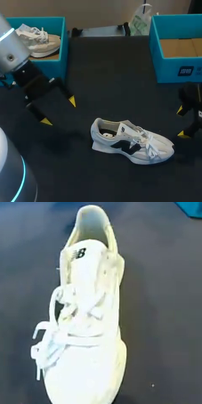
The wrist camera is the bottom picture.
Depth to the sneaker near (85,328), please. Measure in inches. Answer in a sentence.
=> That's 8.0 in.
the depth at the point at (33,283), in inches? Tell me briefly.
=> Estimated at 13.5 in.
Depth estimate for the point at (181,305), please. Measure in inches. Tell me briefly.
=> 11.5 in.
